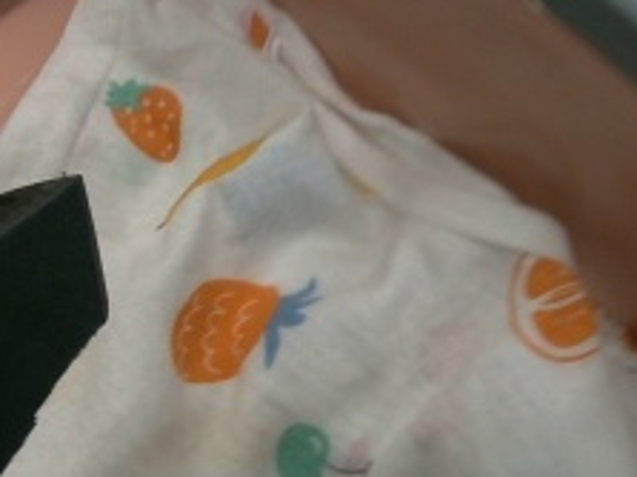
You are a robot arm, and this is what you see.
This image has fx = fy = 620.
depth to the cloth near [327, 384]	141 millimetres.
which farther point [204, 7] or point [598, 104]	Point [204, 7].
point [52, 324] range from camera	79 millimetres.
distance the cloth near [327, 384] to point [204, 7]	116 millimetres.
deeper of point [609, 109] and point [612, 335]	Point [612, 335].
